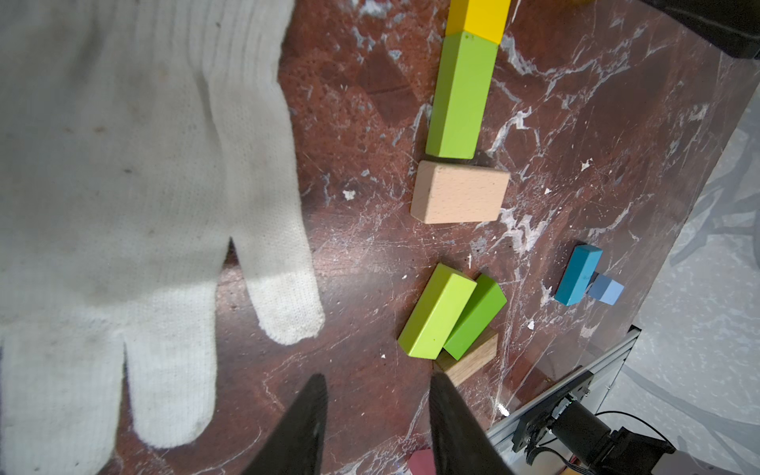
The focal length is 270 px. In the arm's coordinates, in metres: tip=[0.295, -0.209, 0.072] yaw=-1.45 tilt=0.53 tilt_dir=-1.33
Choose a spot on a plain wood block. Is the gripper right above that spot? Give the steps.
Plain wood block: pixel (457, 192)
Going straight down, the gripper lands at: (322, 296)
Offset right in the picture ≈ 0.075 m
Offset up in the picture ≈ 0.046 m
Picture right, in the arm's axes = (cos(yaw), sin(yaw)) = (cos(-1.45), sin(-1.45)) = (0.121, -0.993)
Picture up, in the arm's axes = (-sin(yaw), cos(yaw)) = (0.993, 0.121)
Move = offset right · picture right + offset up · picture up = 0.075 · (0.121, -0.993) + 0.046 · (0.993, 0.121) = (0.055, -0.069) m
Goal = tip + move = (0.295, -0.209) + (0.055, -0.069) = (0.350, -0.278) m
Distance to move = √(0.055² + (-0.069)²) = 0.088 m
Lined up (within 0.02 m)? 0.088 ≥ 0.02, so no
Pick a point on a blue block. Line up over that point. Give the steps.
Blue block: pixel (587, 254)
Going straight down, the gripper lands at: (322, 296)
Offset right in the picture ≈ 0.264 m
Offset up in the picture ≈ -0.038 m (as if seen from straight overhead; perspective puts the point's pixel above the landing spot)
Picture right, in the arm's axes = (cos(yaw), sin(yaw)) = (cos(-1.45), sin(-1.45)) = (0.121, -0.993)
Picture up, in the arm's axes = (-sin(yaw), cos(yaw)) = (0.993, 0.121)
Move = offset right · picture right + offset up · picture up = 0.264 · (0.121, -0.993) + (-0.038) · (0.993, 0.121) = (-0.006, -0.267) m
Goal = tip + move = (0.295, -0.209) + (-0.006, -0.267) = (0.289, -0.476) m
Distance to move = √((-0.006)² + (-0.267)²) = 0.267 m
Lined up already (within 0.02 m)? 0.267 ≥ 0.02, so no
